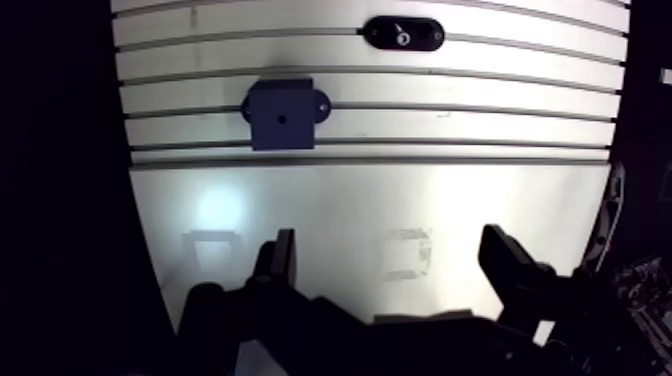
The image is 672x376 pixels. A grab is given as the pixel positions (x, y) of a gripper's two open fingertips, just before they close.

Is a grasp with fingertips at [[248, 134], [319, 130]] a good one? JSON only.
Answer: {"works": true}

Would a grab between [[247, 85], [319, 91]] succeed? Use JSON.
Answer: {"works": true}

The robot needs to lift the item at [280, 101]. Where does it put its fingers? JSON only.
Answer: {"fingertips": [[247, 114], [320, 112]]}

